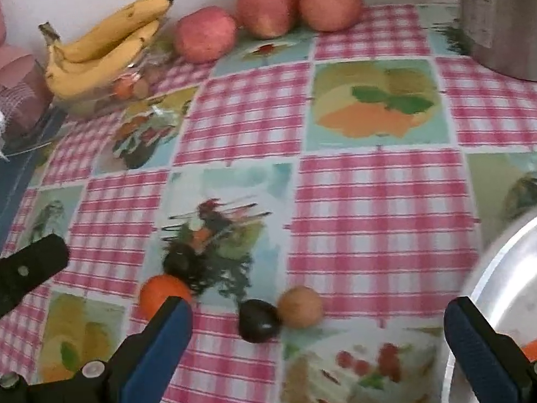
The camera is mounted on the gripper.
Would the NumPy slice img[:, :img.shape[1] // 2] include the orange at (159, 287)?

Yes

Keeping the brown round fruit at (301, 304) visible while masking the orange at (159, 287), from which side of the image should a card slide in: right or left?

Left

